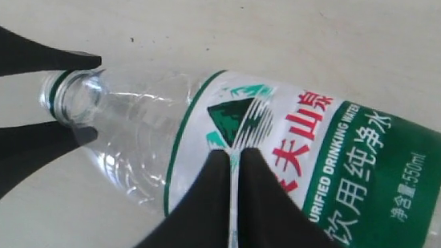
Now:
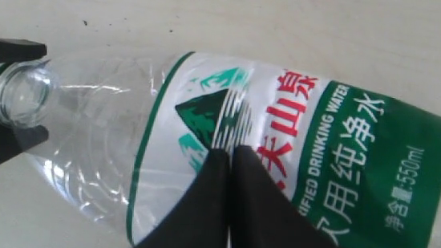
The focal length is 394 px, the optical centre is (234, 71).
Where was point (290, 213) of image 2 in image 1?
on the gripper
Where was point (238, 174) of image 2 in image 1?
on the gripper
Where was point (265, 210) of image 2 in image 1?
on the gripper
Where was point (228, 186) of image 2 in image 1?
on the gripper
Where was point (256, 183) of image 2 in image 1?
on the gripper
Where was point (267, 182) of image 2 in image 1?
on the gripper
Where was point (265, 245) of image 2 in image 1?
on the gripper
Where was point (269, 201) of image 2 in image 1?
on the gripper
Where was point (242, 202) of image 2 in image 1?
on the gripper
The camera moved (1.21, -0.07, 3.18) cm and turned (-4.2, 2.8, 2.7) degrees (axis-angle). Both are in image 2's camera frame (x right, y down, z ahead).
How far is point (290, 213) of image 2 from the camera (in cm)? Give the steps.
In image 1: it moves with the camera, so can't triangulate
Estimated depth ≈ 8.2 cm
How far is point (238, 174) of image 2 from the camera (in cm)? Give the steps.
In image 1: it moves with the camera, so can't triangulate
Estimated depth ≈ 10.0 cm
